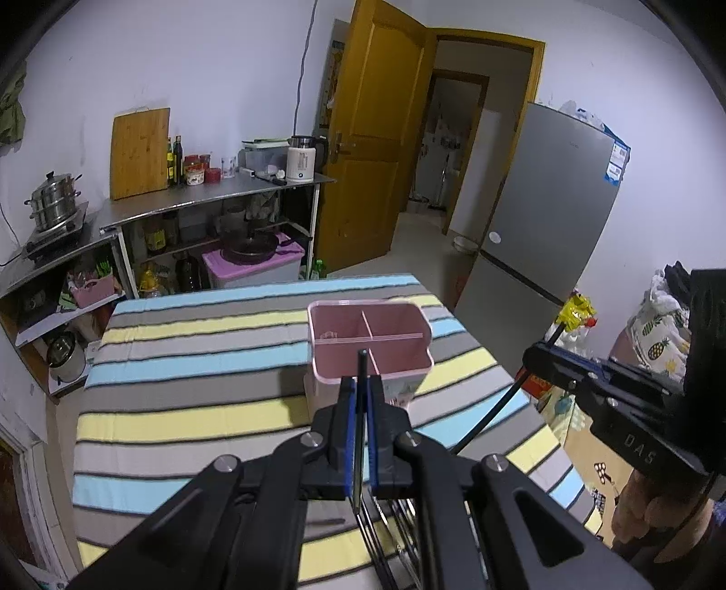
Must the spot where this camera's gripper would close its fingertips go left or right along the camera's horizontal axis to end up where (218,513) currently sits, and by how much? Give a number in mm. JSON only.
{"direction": "left", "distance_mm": 32}

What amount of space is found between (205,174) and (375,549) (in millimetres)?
1577

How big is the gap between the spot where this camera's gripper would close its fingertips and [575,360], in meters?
0.134

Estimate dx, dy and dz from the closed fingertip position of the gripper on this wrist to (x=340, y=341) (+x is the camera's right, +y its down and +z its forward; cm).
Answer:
(-2.2, -0.1, 19.4)

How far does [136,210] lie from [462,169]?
303.0 centimetres

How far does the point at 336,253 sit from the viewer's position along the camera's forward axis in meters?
1.909

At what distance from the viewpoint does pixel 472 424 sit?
0.386 metres

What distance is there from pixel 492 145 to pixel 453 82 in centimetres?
101.9

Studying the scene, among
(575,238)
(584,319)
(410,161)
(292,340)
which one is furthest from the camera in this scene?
(410,161)

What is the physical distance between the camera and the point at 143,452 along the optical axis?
25.1 cm

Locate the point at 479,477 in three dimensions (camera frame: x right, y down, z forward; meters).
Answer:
(0.034, 0.046, 0.063)

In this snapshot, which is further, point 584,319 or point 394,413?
point 584,319

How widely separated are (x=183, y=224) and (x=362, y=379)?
4.972 ft

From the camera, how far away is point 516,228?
3.445ft

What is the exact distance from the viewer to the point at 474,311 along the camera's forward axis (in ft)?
4.437

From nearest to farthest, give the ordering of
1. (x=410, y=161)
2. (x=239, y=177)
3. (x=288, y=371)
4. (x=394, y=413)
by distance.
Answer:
(x=394, y=413), (x=288, y=371), (x=239, y=177), (x=410, y=161)

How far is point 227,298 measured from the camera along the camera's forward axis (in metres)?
0.544

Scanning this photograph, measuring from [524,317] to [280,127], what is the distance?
1.730 meters

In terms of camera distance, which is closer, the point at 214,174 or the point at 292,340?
the point at 292,340

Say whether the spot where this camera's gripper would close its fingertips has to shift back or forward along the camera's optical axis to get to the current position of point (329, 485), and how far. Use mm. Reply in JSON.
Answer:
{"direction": "back", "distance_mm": 64}

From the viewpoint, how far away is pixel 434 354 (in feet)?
1.641

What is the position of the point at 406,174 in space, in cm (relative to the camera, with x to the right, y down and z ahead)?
(37.2, -107.6, 197.7)

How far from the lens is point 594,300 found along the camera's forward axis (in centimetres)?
123.9

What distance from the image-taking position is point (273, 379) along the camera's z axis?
40.0 centimetres

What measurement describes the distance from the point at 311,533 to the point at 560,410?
0.997 metres

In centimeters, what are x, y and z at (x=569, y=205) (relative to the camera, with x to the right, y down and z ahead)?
(85.5, -43.3, 83.5)

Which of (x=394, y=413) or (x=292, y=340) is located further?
(x=292, y=340)
